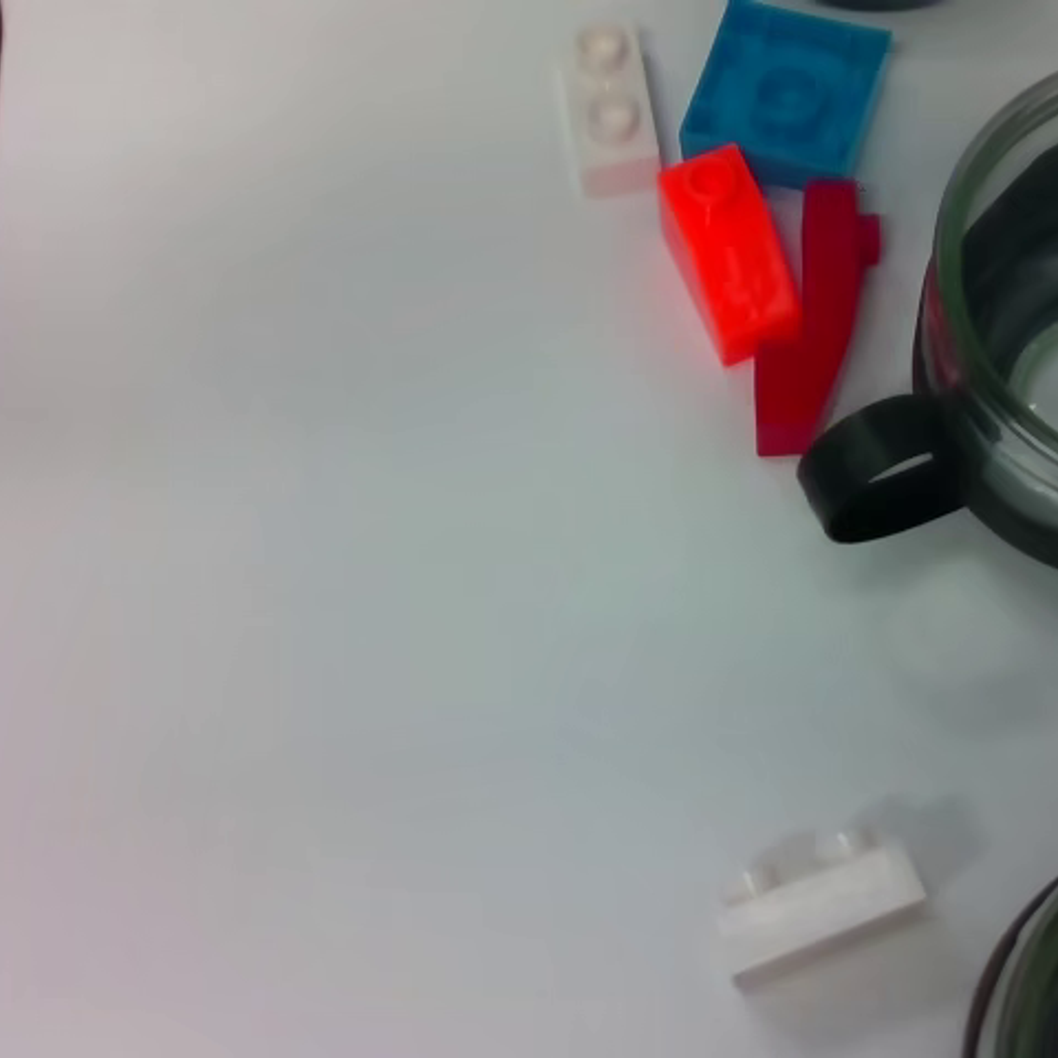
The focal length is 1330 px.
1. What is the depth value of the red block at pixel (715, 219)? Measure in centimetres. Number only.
23.9
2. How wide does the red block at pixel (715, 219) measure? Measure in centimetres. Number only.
1.8
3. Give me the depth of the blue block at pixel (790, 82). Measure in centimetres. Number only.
25.3
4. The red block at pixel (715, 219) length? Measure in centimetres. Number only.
3.7
